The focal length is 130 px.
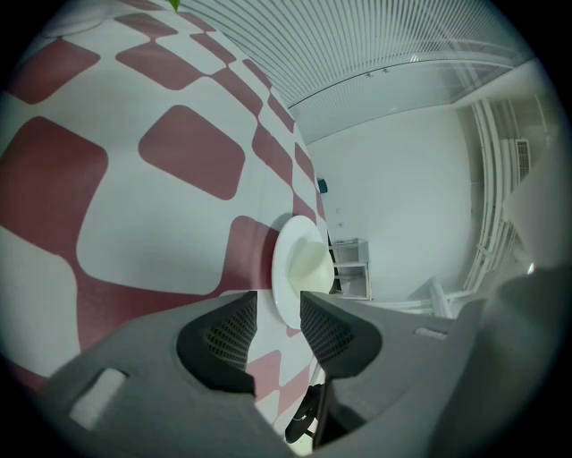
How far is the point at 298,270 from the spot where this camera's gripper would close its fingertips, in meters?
0.051

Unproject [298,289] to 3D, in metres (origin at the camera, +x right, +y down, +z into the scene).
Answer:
(0.019, 0.079, 0.161)

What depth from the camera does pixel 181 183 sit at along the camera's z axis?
76 millimetres

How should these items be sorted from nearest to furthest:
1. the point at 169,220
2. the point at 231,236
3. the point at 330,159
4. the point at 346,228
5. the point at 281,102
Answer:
the point at 169,220
the point at 231,236
the point at 281,102
the point at 330,159
the point at 346,228

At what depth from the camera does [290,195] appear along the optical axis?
0.191 m

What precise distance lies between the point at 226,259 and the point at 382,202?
232.5cm

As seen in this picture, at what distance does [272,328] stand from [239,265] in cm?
7.8

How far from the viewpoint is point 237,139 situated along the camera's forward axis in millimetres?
122

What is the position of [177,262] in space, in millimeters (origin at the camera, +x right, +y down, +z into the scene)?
(-64, 21, 68)

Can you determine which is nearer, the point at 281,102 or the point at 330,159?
the point at 281,102

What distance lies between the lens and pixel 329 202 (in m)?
2.195

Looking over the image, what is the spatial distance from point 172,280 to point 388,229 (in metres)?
2.532

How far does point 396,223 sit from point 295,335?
2.413 metres

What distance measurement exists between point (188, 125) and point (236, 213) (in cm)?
8.5

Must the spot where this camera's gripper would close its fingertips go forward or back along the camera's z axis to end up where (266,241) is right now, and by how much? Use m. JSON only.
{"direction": "forward", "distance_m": 0.026}

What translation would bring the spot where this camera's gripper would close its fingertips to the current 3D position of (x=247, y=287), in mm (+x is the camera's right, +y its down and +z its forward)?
(-39, -2, -4)

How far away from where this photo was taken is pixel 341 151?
1753 millimetres

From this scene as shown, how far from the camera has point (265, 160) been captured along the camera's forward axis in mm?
156

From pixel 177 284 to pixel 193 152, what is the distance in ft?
0.309

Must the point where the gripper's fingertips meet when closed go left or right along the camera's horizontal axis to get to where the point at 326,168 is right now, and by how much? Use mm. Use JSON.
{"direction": "right", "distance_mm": 680}

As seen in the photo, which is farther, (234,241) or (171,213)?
(234,241)

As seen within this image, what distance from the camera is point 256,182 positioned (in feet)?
0.450

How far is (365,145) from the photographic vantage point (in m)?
1.554

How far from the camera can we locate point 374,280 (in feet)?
7.607

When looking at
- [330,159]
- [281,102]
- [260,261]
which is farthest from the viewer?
[330,159]

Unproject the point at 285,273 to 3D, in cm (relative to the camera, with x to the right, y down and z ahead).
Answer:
(0.2, 5.3, 14.9)

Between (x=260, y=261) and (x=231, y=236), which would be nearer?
(x=231, y=236)
